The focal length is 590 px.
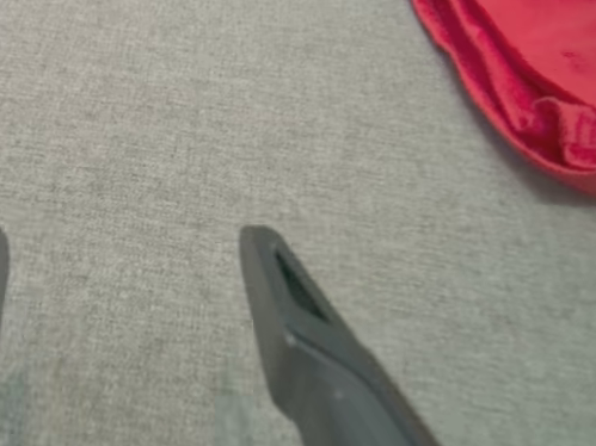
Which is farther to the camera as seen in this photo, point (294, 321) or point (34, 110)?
point (34, 110)

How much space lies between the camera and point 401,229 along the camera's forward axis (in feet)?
0.573

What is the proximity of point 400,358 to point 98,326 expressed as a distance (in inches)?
2.86

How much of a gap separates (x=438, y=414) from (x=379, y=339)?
2.1 centimetres

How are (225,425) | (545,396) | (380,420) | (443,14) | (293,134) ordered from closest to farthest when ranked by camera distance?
1. (380,420)
2. (225,425)
3. (545,396)
4. (293,134)
5. (443,14)

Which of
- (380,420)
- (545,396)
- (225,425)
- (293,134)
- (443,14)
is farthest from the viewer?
(443,14)

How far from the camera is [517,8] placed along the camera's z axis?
238 mm

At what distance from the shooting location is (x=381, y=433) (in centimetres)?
7.1

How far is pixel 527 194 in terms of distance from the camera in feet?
0.638

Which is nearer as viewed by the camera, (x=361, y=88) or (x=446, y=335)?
(x=446, y=335)

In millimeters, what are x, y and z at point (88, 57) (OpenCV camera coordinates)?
(-69, -56, 188)

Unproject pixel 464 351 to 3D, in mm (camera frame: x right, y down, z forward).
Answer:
(39, 31, 158)

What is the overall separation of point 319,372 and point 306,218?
9.3cm

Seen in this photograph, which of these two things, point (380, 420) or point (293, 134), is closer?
point (380, 420)

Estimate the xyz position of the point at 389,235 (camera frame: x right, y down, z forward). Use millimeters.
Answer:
(24, 3, 172)

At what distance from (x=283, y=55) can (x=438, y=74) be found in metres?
0.054

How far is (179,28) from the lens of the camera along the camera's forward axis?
8.23 inches

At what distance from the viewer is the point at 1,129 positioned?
15.9 centimetres

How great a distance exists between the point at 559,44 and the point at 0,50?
192 millimetres

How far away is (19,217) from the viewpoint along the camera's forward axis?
144mm

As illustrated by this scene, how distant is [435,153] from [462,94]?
3.4 centimetres

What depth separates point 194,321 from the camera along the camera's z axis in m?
0.142

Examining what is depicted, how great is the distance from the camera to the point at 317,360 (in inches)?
3.09
